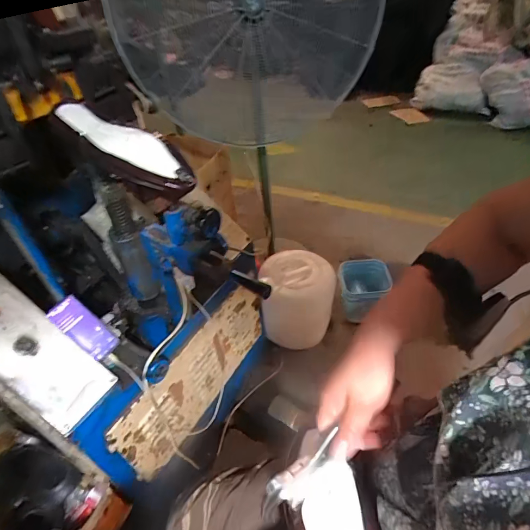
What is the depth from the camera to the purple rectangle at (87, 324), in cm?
79.2
